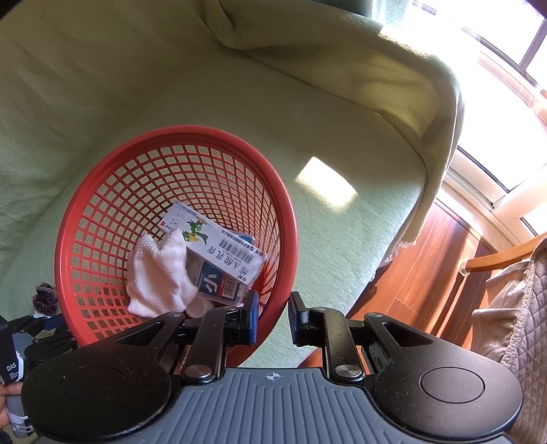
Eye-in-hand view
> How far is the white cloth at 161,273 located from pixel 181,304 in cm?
3.3
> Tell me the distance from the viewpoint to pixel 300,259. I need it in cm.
33.7
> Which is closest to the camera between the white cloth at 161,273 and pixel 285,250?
pixel 285,250
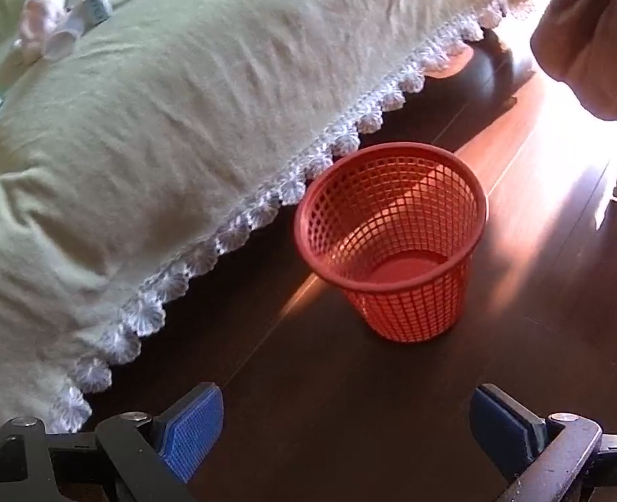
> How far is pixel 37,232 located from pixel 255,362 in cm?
35.5
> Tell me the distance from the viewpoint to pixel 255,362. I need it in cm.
68.8
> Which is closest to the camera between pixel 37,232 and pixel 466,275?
pixel 37,232
